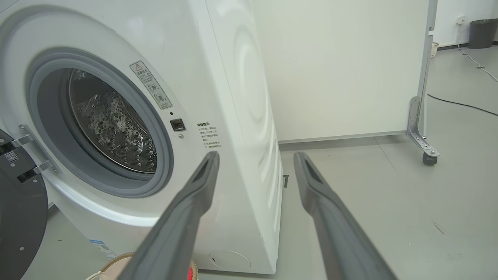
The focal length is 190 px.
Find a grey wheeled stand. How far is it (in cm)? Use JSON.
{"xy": [431, 154], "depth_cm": 67.4}
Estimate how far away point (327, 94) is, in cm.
79.3
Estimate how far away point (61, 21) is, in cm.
25.2
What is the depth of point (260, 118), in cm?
48.9
